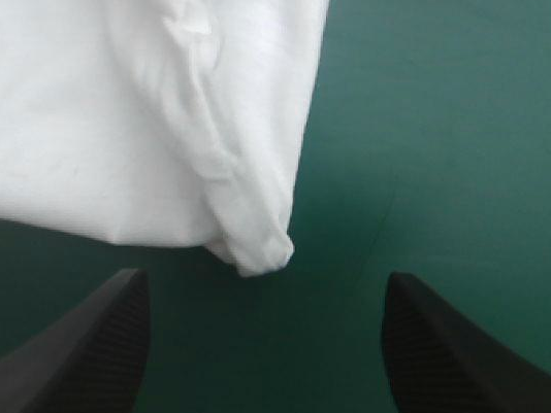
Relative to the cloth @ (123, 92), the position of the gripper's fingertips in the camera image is lower.
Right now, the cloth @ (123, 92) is 0.08 m from the gripper tips.
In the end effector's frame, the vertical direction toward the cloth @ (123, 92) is up.
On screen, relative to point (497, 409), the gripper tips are higher.
